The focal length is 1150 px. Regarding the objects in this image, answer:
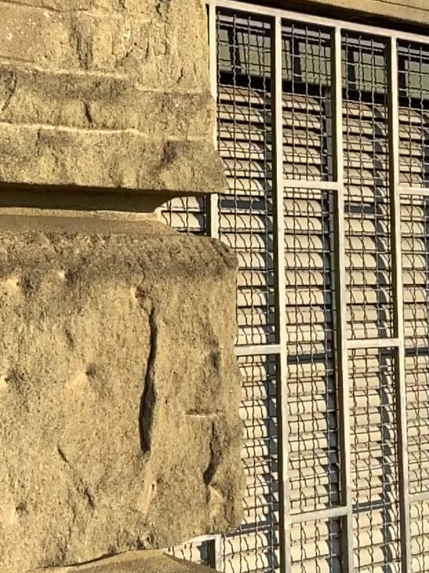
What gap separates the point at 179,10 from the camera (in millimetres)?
1751

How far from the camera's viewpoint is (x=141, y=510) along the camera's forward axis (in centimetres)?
162

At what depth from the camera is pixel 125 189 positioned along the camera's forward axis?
1726 millimetres

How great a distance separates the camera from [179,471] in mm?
1674

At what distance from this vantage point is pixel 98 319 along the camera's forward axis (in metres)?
1.59

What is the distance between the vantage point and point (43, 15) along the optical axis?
5.17 feet

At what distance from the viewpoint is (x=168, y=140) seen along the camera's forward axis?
1685 mm

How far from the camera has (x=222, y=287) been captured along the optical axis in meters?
1.77
